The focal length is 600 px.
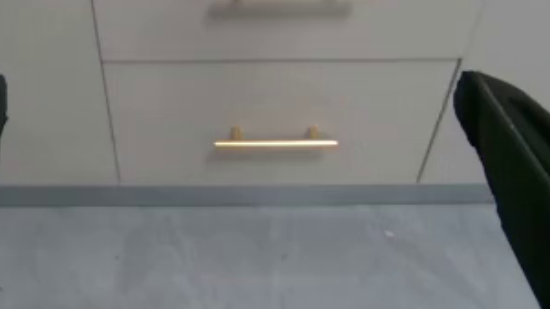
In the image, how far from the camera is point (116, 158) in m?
0.80

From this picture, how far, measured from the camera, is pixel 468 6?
0.69 m

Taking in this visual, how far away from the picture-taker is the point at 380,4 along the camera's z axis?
67.1 cm

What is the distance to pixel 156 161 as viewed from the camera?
811 mm

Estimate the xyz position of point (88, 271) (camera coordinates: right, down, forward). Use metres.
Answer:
(-0.265, 0.166, 0.832)

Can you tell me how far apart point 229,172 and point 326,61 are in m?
0.23

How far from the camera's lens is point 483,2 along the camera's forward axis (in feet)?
2.26

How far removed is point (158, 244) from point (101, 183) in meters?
0.13

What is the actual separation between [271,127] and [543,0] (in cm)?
34.6

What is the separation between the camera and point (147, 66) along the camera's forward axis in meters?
0.69

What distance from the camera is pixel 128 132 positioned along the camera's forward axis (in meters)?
0.76

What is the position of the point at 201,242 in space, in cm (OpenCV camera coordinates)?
(-11.1, 12.9, 89.2)

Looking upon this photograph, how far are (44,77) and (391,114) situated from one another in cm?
44.3

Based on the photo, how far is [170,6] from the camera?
2.067 ft

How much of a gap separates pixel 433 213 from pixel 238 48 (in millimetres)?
463

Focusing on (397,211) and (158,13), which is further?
(397,211)

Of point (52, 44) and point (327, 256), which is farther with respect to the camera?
point (327, 256)

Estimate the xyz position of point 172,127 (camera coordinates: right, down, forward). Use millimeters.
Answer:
(-134, -36, 767)

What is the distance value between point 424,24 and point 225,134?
280 millimetres

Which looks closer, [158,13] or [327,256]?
[158,13]

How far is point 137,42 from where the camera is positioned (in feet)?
2.16
